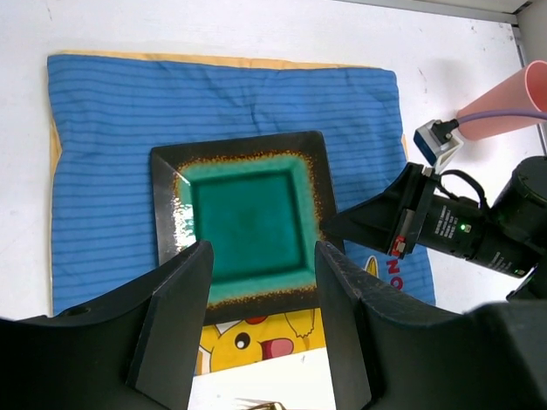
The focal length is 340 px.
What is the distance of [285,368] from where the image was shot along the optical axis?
411mm

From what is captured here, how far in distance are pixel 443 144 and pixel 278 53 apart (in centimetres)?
26.3

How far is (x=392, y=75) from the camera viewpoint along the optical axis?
521 millimetres

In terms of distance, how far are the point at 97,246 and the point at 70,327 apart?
1.159 ft

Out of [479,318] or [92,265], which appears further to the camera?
[92,265]

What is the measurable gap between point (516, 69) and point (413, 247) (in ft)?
1.847

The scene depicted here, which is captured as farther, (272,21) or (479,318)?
(272,21)

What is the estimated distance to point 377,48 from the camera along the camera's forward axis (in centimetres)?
55.1

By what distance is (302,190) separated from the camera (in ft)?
1.418

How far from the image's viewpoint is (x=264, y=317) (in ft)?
1.350

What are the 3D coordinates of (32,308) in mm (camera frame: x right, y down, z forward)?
(-242, 104, 338)

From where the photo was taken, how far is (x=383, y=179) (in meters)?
0.501

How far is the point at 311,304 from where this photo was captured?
419 millimetres

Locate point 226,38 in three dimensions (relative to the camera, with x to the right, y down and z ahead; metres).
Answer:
(-0.064, -0.225, 0.464)

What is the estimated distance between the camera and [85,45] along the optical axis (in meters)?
0.401

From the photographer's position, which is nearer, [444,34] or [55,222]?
[55,222]

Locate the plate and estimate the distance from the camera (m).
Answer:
[246,218], 0.416 m

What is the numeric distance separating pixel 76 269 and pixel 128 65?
238 millimetres
